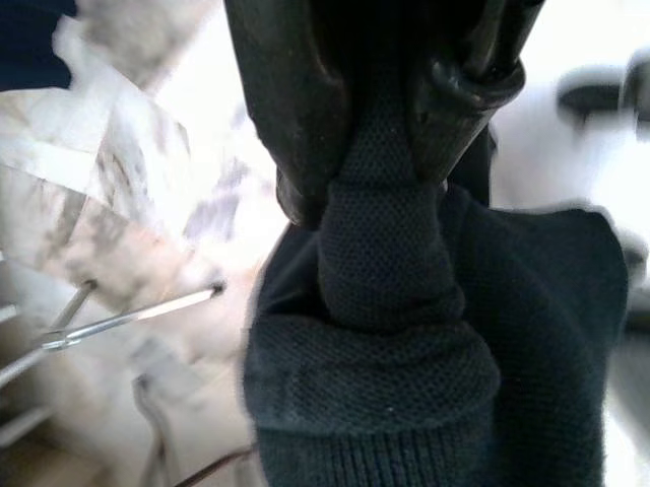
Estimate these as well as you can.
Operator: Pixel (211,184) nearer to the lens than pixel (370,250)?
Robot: no
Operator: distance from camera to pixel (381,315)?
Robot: 6.5cm
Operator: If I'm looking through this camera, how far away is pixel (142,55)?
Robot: 90.1cm
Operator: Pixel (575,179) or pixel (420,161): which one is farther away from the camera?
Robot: pixel (575,179)
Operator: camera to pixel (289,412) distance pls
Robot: 6.9cm
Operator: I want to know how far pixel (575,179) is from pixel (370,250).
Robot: 77.2cm
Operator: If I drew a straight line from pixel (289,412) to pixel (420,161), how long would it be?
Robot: 4.7cm
